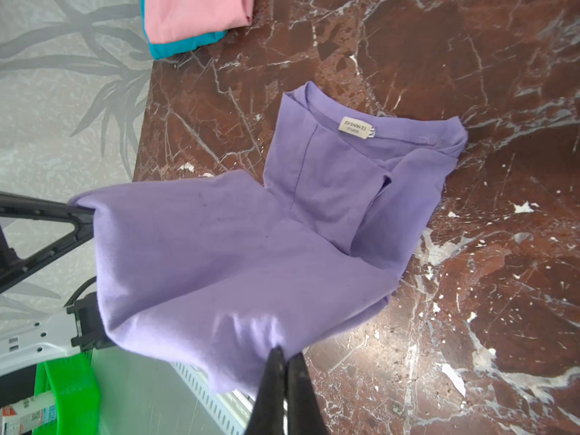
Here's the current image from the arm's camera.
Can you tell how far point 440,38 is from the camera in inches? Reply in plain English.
The depth is 9.9 inches.
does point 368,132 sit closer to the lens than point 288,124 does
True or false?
True.
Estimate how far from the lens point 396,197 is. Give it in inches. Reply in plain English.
9.7 inches, roughly.
